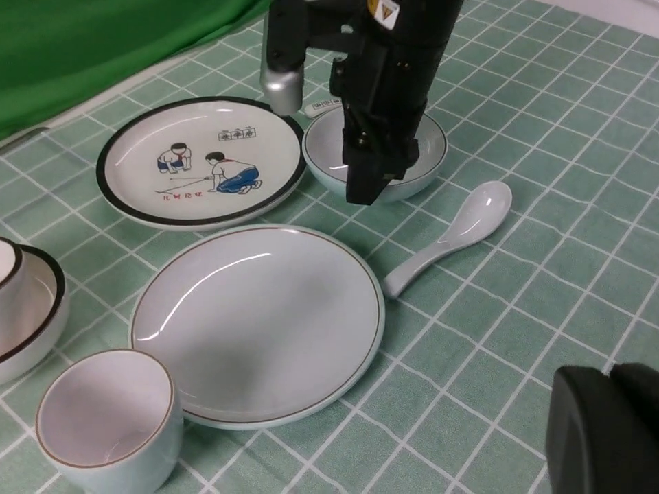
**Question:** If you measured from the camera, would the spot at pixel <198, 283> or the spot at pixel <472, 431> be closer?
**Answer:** Looks like the spot at pixel <472, 431>.

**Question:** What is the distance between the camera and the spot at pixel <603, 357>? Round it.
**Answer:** Roughly 44 centimeters from the viewpoint.

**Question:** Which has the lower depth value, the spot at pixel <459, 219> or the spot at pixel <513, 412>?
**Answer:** The spot at pixel <513, 412> is closest.

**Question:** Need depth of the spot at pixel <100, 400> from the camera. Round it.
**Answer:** 38 centimeters from the camera.

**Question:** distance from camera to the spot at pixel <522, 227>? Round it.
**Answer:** Roughly 53 centimeters from the viewpoint.

